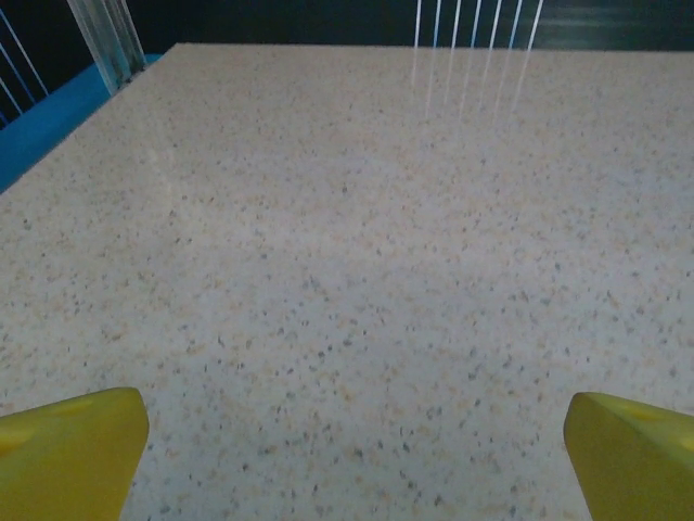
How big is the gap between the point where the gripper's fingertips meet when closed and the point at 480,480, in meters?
0.079

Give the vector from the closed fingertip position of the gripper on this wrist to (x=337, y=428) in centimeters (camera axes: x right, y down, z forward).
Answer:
(-0.5, 2.9, 6.5)

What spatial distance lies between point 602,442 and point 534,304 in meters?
0.122

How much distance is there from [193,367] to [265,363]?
1.19 inches

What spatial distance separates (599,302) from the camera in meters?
0.194

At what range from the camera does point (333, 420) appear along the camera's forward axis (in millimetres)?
160

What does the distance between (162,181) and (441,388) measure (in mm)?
216

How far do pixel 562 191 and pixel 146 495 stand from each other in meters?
0.257

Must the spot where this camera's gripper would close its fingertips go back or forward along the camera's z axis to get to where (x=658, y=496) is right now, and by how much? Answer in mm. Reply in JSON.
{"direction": "back", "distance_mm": 27}

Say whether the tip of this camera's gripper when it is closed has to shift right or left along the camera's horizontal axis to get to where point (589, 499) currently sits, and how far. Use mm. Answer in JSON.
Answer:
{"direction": "right", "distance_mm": 48}

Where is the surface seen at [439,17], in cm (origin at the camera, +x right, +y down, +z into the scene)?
(9.0, -23.4, 40.5)

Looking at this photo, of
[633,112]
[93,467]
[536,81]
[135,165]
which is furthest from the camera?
[536,81]

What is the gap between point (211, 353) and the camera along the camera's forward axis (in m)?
0.182

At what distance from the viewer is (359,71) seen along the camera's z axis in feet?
1.270

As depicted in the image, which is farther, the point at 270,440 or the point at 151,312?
the point at 151,312

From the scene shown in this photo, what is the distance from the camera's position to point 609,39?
397 mm

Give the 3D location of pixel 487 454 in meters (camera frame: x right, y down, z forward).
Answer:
(0.050, 0.069, 0.149)

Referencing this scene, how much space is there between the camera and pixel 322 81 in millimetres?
373

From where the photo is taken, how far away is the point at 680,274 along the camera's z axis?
204mm

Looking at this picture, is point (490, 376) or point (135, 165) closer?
point (490, 376)

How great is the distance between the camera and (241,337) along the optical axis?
188 mm

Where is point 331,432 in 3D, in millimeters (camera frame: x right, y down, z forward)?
(-6, 64, 156)

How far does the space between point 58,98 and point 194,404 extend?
1.256 ft

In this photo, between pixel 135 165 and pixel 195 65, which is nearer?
pixel 135 165

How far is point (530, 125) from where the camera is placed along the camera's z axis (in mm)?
308

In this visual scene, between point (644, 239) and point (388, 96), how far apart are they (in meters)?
0.217

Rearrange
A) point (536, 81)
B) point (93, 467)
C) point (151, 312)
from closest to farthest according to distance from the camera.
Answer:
point (93, 467)
point (151, 312)
point (536, 81)
